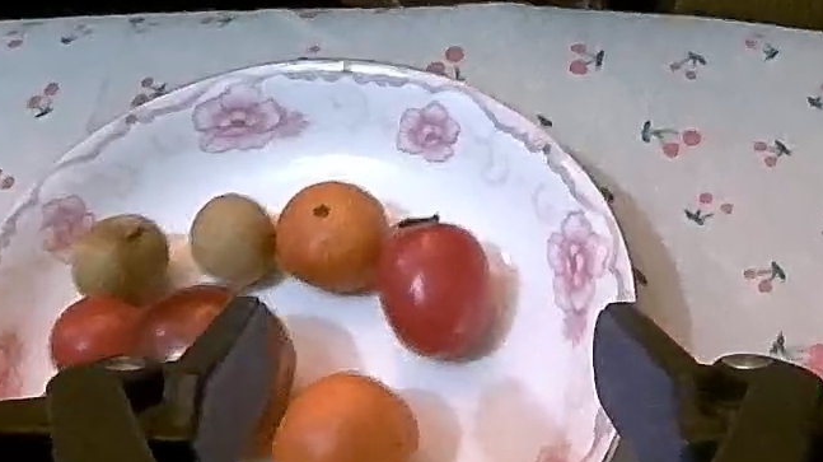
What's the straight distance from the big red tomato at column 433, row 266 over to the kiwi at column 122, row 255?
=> 8.7 centimeters
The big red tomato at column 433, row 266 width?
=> 2.8 centimeters
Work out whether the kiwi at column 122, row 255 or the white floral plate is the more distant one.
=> the kiwi
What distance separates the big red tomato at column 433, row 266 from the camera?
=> 23.4 centimeters
